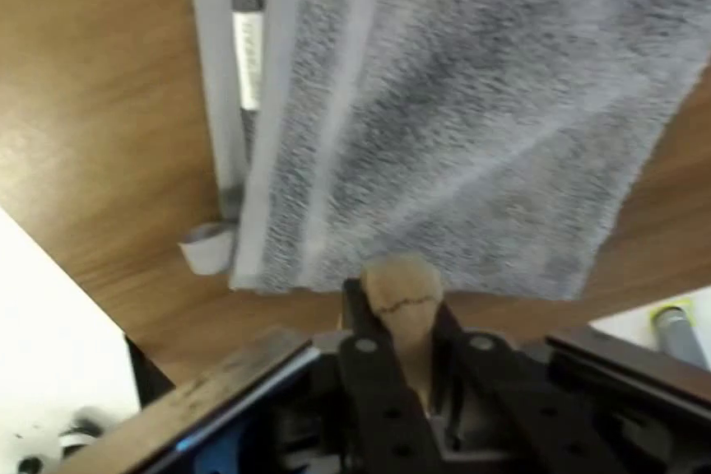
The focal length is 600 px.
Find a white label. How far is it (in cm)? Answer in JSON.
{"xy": [245, 18], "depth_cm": 23.1}
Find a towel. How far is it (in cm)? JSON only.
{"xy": [479, 80], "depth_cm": 23.8}
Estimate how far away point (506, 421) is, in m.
0.10
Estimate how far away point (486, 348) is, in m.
0.13
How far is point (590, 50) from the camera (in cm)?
22.9
